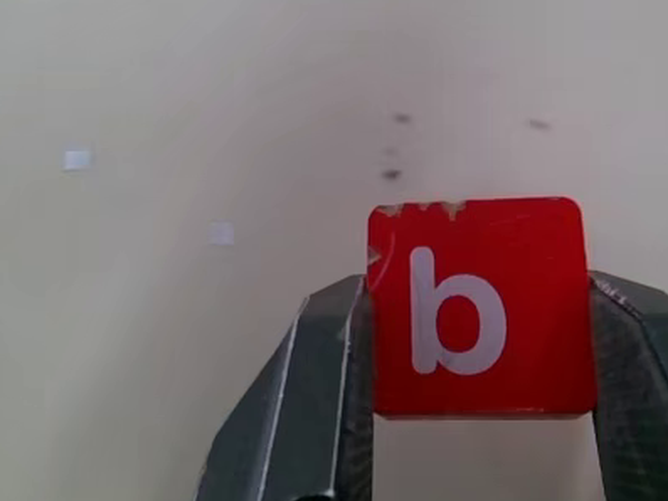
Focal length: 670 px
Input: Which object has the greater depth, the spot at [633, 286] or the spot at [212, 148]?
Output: spot at [212, 148]
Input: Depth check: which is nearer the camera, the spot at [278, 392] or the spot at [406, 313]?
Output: spot at [278, 392]
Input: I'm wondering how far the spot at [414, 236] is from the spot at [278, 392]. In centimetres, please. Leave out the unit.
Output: 4.1
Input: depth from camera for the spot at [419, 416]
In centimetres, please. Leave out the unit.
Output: 9.5
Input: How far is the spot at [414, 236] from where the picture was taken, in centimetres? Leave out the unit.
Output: 10.3
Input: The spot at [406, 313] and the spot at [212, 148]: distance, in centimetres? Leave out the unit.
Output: 5.2
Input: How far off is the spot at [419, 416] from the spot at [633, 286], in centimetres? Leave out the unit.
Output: 3.4
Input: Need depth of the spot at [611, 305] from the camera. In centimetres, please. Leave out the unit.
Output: 8.3
